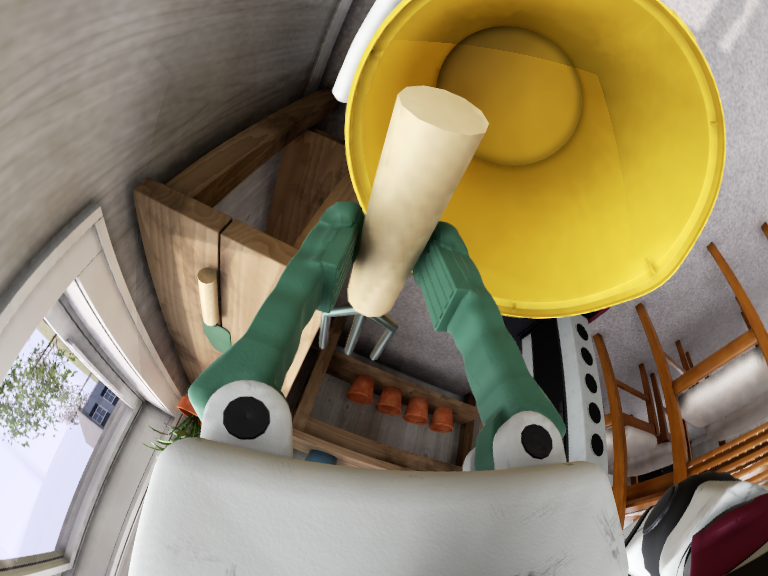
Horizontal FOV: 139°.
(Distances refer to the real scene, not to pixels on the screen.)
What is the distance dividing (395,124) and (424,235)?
0.136 feet

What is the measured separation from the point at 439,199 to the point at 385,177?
0.057 ft

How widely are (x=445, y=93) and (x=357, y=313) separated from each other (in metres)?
0.148

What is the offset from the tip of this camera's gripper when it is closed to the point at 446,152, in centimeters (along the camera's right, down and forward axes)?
(1.3, -1.4, -6.1)

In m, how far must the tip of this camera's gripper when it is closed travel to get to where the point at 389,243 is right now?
0.026

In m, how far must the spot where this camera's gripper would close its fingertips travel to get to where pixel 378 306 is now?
0.034

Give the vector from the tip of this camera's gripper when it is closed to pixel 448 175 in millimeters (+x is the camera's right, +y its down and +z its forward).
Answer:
(15, -11, -53)

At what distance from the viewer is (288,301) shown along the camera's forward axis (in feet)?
0.269

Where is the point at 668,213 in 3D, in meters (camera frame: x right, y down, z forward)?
(0.242, -0.063, 0.186)

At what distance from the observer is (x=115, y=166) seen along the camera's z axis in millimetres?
263

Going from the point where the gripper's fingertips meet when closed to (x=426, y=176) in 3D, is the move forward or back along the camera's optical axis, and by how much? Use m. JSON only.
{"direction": "back", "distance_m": 0.054}

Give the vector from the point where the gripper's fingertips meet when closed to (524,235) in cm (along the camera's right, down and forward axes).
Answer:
(15.2, -3.8, 18.7)

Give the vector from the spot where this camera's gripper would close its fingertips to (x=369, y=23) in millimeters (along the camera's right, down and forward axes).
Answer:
(-11, -140, 9)

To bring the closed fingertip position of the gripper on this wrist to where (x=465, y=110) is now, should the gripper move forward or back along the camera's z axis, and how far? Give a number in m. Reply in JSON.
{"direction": "back", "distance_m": 0.058}

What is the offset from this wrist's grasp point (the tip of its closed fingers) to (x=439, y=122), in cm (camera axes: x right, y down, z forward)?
(1.1, -2.1, -6.5)

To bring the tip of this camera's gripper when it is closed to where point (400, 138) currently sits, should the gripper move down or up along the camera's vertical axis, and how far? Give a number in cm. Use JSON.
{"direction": "up", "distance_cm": 1.9}

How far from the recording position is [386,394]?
56.33 inches

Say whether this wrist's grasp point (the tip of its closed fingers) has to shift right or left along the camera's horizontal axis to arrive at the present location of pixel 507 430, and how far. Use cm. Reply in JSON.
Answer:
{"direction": "right", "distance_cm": 2.6}

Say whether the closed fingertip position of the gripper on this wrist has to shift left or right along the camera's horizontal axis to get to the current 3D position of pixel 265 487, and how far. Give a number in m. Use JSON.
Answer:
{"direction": "left", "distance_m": 0.019}

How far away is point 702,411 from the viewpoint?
65.3cm
